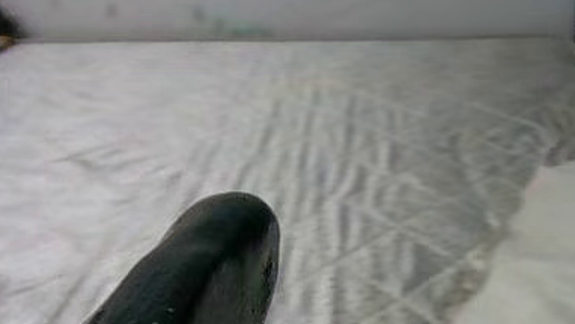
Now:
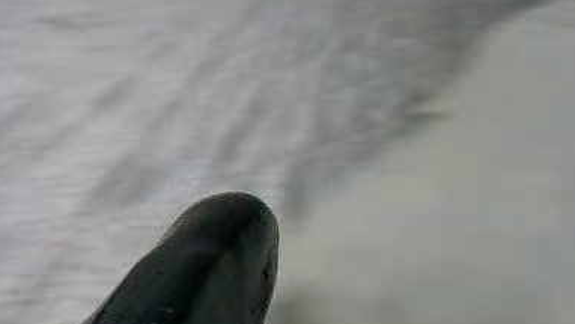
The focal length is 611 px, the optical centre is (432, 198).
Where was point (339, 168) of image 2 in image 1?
out of view
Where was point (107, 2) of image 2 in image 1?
[127, 129]
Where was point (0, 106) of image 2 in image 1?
[47, 289]
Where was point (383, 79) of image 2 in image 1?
[392, 234]
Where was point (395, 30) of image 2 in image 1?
[400, 161]
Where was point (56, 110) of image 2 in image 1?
[98, 294]
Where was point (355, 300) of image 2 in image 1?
out of view
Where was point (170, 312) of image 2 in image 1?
on the gripper
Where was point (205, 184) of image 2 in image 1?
out of view
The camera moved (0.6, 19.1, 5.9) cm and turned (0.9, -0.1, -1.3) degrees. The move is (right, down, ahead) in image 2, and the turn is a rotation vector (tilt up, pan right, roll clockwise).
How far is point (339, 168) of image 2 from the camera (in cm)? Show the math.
In image 1: out of view, so can't triangulate
Depth ≈ 51.8 cm
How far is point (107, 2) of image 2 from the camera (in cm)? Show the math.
In image 1: (127, 129)
Lens distortion: small
Corrected for the turn = (127, 129) rotated by (-0.9, 0.1, 1.3) degrees = (130, 132)
Parallax in y = 132 − 2 = 130 px
Pixels from centre = 132 − 198 = -66 px
Depth = (focal length × move down − pixels from centre × move ahead) ÷ parallax = (611 × 19.1 − (-66) × 5.9) ÷ 130 = (11670.1 − (-389.4)) ÷ 130 = 12059.5 ÷ 130 = 92.8 cm
